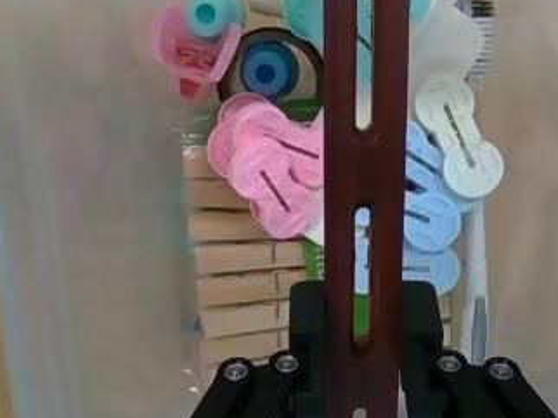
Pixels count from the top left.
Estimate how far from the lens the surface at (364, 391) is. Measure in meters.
0.168

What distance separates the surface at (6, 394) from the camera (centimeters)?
42.3

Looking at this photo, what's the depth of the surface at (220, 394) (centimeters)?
14.8

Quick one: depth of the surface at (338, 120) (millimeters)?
158

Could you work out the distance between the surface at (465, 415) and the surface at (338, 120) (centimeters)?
7.1

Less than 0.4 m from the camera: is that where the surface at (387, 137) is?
yep

